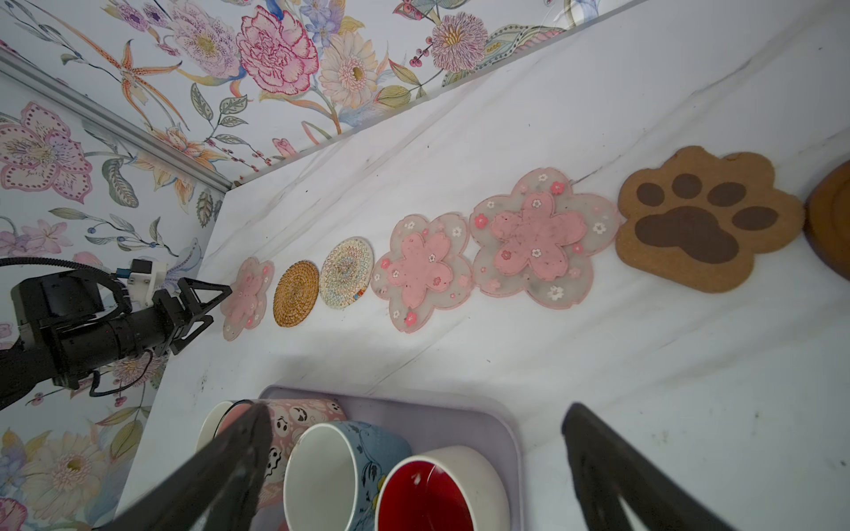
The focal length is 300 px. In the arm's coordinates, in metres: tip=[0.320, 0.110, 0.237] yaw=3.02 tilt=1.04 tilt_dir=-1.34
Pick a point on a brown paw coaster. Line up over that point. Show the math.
Brown paw coaster: at (706, 211)
Spot straight below the gripper: (537, 415)
Gap right in the image ≈ 0.167 m
Gap up in the image ≈ 0.143 m
Image right, in the arm's axes = (cos(yaw), sin(yaw)) = (cos(3.02), sin(3.02)) = (-0.993, 0.121)
Image up, in the arm's axes = (-sin(yaw), cos(yaw)) = (-0.121, -0.993)
Move = gap right × image right + gap up × image up = 0.167 × (-0.993, 0.121) + 0.143 × (-0.121, -0.993) = (-0.183, -0.122) m
Target = tip + move = (0.320, 0.110) + (-0.183, -0.122) = (0.137, -0.012) m
Length of the move = √((-0.183)² + (-0.122)²) = 0.220 m
Already lined up (within 0.02 m)? 0.220 ≥ 0.02, so no
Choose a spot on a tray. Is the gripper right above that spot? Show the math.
Tray: at (438, 421)
Spot straight below the gripper: (537, 415)
Gap right in the image ≈ -0.096 m
Gap up in the image ≈ -0.004 m
Image right, in the arm's axes = (cos(yaw), sin(yaw)) = (cos(3.02), sin(3.02)) = (-0.993, 0.121)
Image up, in the arm's axes = (-sin(yaw), cos(yaw)) = (-0.121, -0.993)
Move = gap right × image right + gap up × image up = -0.096 × (-0.993, 0.121) + (-0.004) × (-0.121, -0.993) = (0.096, -0.008) m
Target = tip + move = (0.320, 0.110) + (0.096, -0.008) = (0.416, 0.102) m
Length of the move = √(0.096² + (-0.008)²) = 0.096 m
Lined up (within 0.02 m)? 0.096 ≥ 0.02, so no
